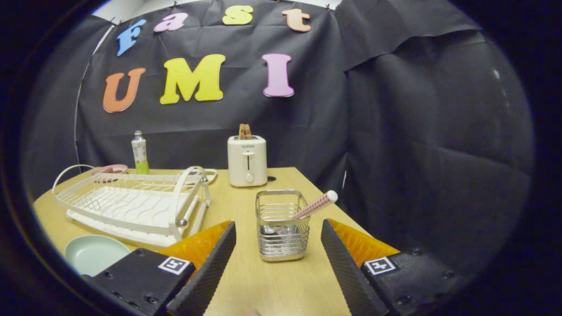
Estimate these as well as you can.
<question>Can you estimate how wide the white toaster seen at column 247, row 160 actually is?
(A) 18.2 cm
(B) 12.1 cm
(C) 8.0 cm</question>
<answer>(B) 12.1 cm</answer>
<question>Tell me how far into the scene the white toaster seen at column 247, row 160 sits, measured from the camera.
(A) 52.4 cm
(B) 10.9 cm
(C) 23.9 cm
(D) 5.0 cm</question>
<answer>(A) 52.4 cm</answer>
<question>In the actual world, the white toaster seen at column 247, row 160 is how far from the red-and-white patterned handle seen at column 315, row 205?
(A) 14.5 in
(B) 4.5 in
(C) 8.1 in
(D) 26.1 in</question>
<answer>(A) 14.5 in</answer>
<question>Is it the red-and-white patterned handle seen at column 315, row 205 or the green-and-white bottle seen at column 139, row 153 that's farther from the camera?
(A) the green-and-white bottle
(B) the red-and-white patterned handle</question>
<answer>(A) the green-and-white bottle</answer>
